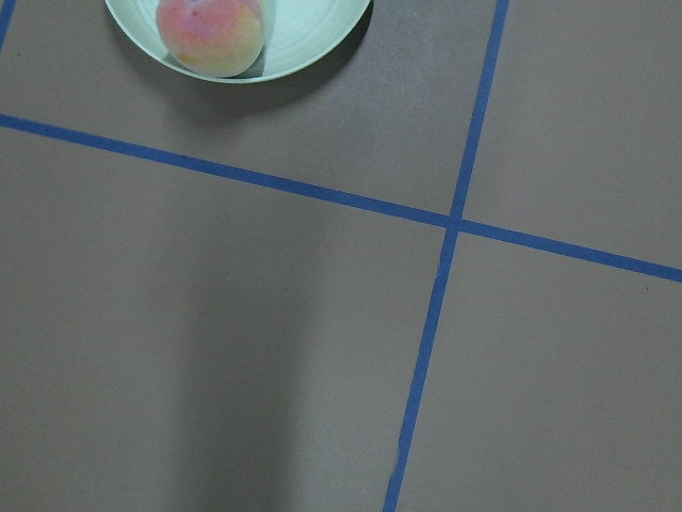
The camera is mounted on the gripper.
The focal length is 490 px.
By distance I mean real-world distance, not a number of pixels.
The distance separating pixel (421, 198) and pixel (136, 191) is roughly 23.3 cm.
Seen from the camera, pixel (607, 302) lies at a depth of 39.8 cm.
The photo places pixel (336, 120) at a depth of 40.5 cm.
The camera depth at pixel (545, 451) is 39.2 cm.
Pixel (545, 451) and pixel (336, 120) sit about 31.6 cm from each other.
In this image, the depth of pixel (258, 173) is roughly 40.3 cm.
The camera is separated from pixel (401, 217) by 40.1 cm.
